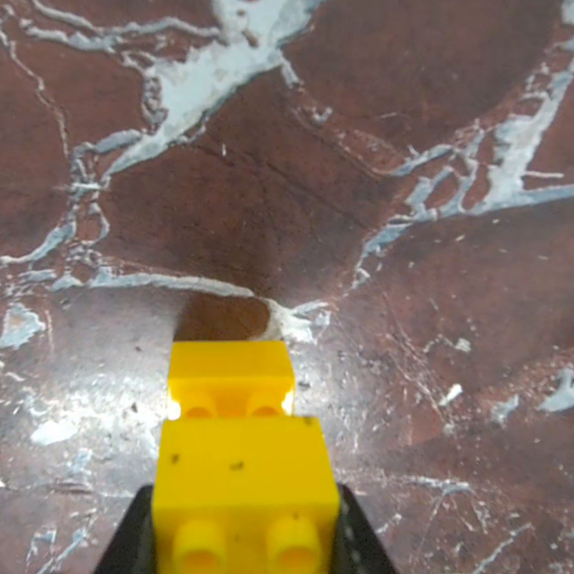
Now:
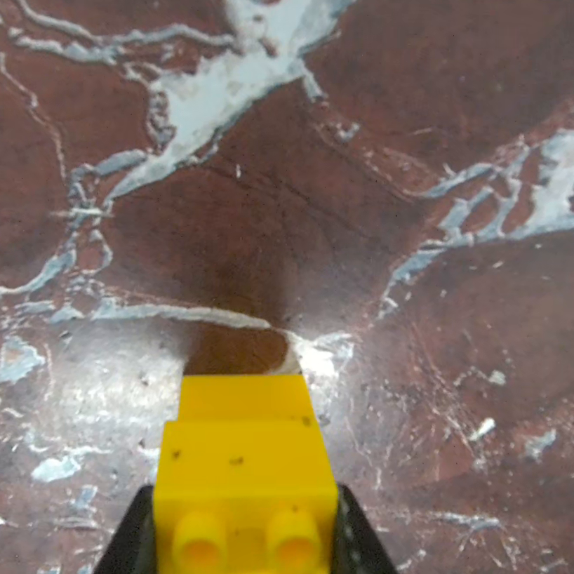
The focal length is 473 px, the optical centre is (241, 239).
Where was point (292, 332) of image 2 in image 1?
[273, 301]
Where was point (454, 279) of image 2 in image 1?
[420, 251]
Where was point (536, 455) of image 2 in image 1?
[501, 420]
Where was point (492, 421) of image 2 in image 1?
[459, 387]
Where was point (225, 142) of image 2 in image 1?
[212, 123]
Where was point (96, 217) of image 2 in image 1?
[95, 191]
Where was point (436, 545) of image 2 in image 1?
[410, 509]
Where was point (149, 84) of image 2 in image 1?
[144, 70]
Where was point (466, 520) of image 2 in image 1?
[438, 484]
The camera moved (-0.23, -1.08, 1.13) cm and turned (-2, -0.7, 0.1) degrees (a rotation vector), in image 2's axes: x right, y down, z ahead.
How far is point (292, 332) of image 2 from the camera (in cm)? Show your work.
Same point in image 1: (273, 301)
Lens distortion: small
Without the rotation = (273, 301) rotated by (2, 0.7, -0.1) degrees = (279, 284)
Shift in y = 284 - 332 = -48 px
Pixels from centre = 284 - 239 = 45 px
Depth = (focal length * move down - pixels from centre * move ahead) / shift = (473 * (-1.08) - 45 * 1.13) / (-48) = (-510.84 - 50.85) / (-48) = -561.69 / (-48) = 11.7 cm
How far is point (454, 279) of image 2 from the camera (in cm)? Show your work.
Same point in image 1: (420, 251)
Lens distortion: small
Without the rotation = (420, 251) rotated by (2, 0.7, -0.1) degrees = (427, 234)
Shift in y = 234 - 279 = -45 px
Pixels from centre = 234 - 239 = -5 px
Depth = (focal length * move down - pixels from centre * move ahead) / shift = (473 * (-1.08) - (-5) * 1.13) / (-45) = (-510.84 - (-5.65)) / (-45) = -505.19 / (-45) = 11.2 cm
